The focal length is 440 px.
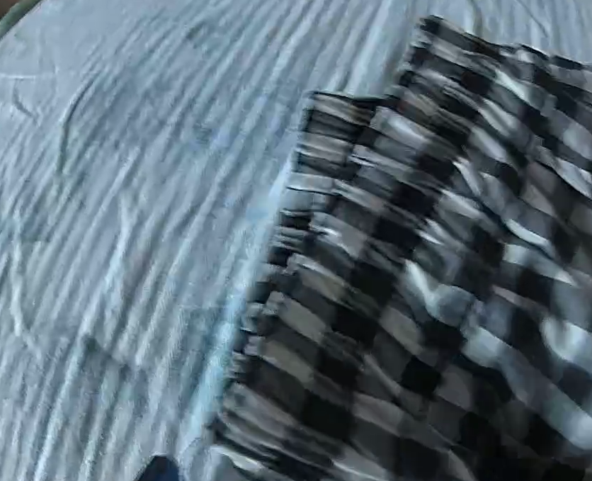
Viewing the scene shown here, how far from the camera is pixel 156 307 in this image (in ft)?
0.45

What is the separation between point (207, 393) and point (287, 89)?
12.2cm

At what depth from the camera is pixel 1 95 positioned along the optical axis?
0.713 feet

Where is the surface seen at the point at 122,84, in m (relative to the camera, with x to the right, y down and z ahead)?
(-0.083, -0.080, 0.194)

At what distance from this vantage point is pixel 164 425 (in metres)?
0.12

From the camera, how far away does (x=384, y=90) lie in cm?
16.9

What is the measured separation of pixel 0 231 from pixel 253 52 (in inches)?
5.42

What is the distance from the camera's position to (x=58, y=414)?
0.12 metres

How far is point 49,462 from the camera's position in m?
0.12

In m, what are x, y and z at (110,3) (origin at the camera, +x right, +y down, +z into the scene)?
(-0.121, -0.164, 0.241)

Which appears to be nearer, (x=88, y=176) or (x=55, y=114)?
(x=88, y=176)

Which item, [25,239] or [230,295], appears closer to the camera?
[230,295]

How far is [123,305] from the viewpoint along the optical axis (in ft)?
0.46

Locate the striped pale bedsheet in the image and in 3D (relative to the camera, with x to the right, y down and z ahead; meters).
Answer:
(77,263), at (-0.082, 0.005, 0.150)

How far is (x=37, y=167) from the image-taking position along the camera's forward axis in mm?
178

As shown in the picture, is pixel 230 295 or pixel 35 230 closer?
pixel 230 295

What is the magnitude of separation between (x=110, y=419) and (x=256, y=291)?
0.06 metres

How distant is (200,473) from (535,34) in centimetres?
24.5

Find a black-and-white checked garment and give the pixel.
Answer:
(537,307)
